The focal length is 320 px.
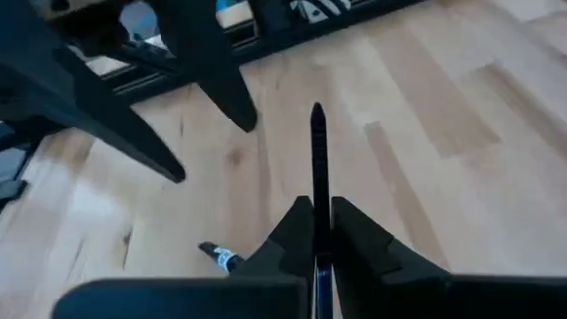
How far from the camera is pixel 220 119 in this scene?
0.341 m

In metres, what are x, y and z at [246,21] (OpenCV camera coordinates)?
(-0.046, -0.173, 0.401)

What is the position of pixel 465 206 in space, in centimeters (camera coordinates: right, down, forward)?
(11.7, 3.0, 20.0)

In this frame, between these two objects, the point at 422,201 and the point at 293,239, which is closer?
the point at 293,239

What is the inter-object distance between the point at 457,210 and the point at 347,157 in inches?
3.47

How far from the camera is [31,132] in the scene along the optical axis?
16.92 inches

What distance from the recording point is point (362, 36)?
0.354m

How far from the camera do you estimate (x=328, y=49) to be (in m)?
0.359

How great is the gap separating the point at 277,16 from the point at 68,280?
333mm

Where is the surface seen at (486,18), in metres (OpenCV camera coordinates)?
(0.202, -0.140, 0.308)

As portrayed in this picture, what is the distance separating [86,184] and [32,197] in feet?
0.239

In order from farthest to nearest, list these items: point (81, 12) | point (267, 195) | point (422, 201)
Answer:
point (267, 195), point (422, 201), point (81, 12)

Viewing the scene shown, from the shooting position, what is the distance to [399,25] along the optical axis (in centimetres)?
34.4

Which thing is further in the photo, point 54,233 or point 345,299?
point 54,233

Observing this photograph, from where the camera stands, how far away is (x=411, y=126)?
0.254 metres

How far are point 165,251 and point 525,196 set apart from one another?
25.8 centimetres

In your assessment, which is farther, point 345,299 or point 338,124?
point 338,124

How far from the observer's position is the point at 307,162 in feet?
0.871

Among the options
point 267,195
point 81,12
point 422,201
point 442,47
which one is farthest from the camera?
point 442,47

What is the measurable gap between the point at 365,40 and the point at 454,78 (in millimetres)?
113

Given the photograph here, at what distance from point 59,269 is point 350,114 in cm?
29.0

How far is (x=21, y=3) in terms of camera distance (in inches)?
3.65

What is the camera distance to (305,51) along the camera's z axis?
0.371 metres
